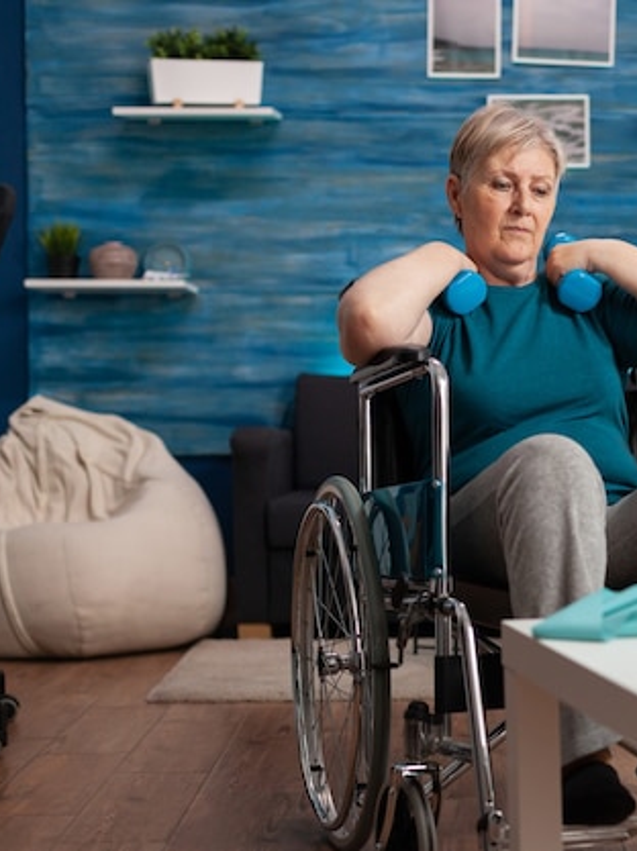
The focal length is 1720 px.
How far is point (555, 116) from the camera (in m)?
5.363
